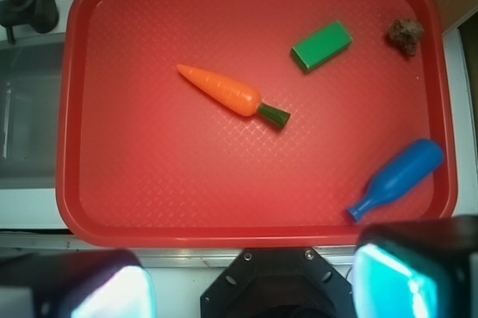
Would a gripper moving from the green block located at (320, 46) to the orange toy carrot need to go rightward in the frame?
=> No.
Which side edge, left or right, would the rock leave the frame through if it took the longest horizontal path out?
=> Left.
Reading the image line by line, starting at the top like a page of text, which of the blue toy bottle located at (398, 178) or the orange toy carrot comes earlier?
=> The orange toy carrot.
Would it be a mistake to describe the blue toy bottle located at (398, 178) as being to the right of the green block located at (320, 46) in this photo?
=> No.
Suppose a sheet of paper hides the photo's right half. Would most of the rock be hidden?
=> Yes.
Reading the scene left to right like a line of text, which comes first, the orange toy carrot or the blue toy bottle located at (398, 178)?
=> The orange toy carrot.
